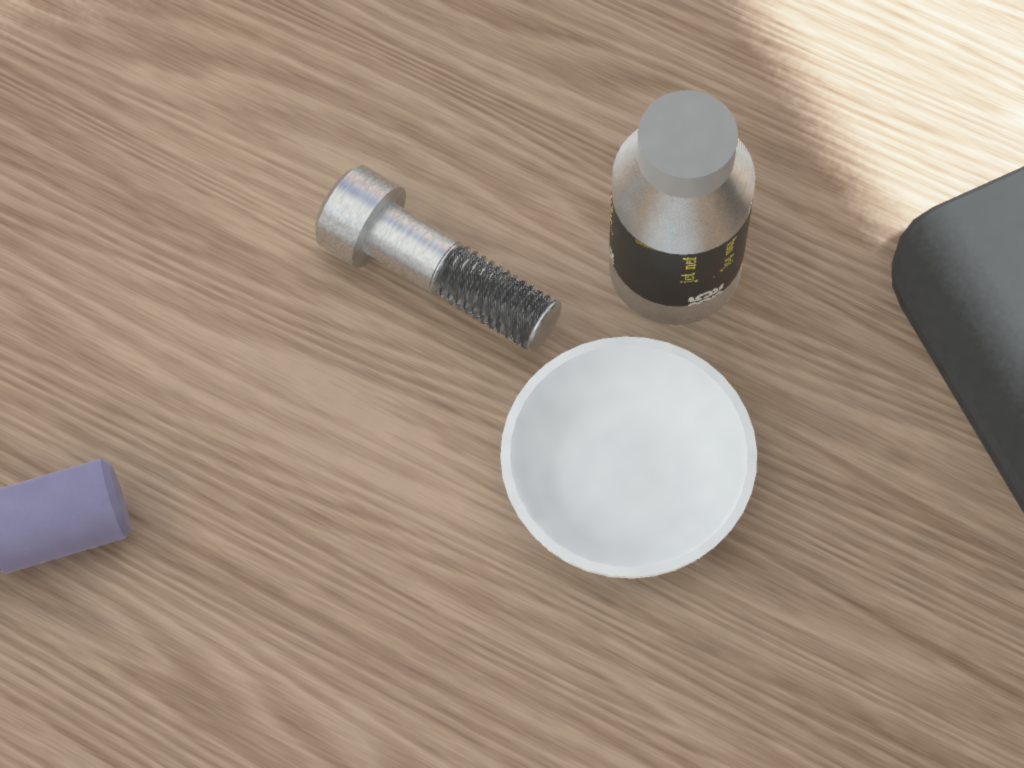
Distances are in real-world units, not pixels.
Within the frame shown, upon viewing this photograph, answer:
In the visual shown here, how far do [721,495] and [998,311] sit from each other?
0.112m

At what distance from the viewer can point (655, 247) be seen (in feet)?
2.312

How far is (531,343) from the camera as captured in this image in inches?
28.86

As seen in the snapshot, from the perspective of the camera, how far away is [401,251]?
742 millimetres

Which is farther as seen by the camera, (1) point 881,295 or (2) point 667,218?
(1) point 881,295

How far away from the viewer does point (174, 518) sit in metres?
0.733

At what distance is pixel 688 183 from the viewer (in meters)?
0.677

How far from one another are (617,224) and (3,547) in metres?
0.217

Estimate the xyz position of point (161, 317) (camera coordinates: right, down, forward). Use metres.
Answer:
(-0.118, -0.022, 0.761)

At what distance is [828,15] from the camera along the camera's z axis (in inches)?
31.46

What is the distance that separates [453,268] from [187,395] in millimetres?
98

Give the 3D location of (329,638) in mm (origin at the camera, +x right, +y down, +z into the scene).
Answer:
(-58, 81, 717)

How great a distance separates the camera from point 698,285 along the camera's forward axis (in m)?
0.728

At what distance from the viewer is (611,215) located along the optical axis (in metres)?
0.723

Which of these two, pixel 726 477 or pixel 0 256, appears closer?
pixel 726 477

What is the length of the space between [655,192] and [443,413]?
110 millimetres
